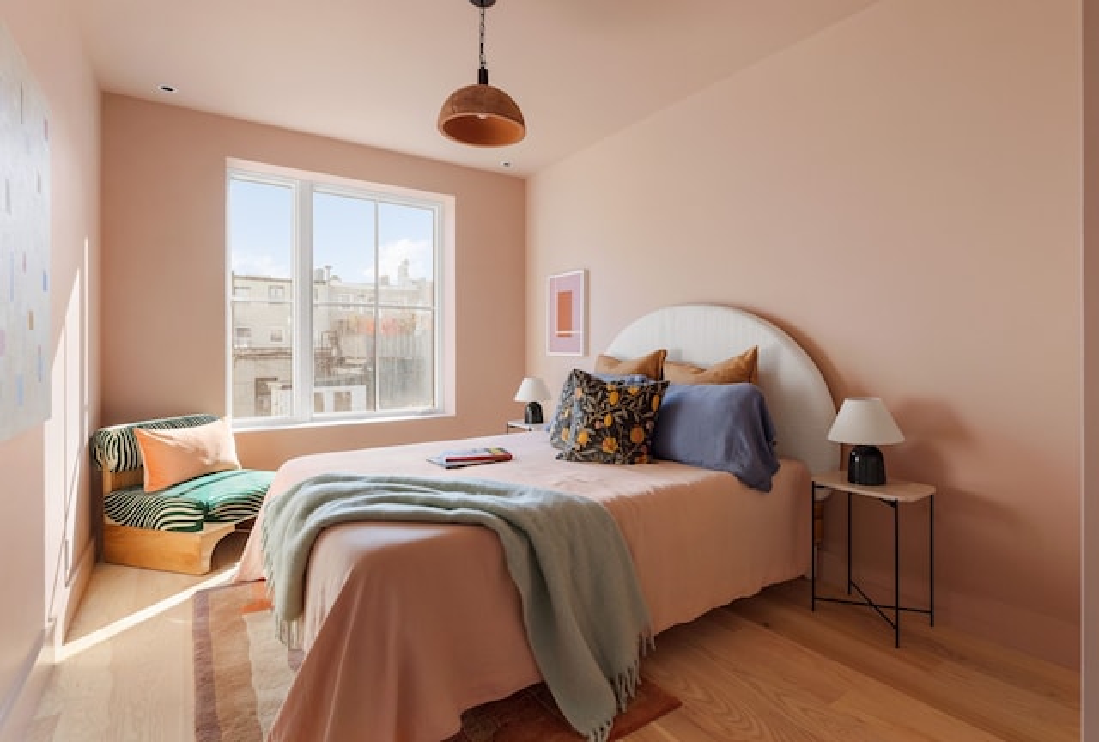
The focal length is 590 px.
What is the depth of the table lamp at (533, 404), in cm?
407.4
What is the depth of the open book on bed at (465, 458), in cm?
271.3
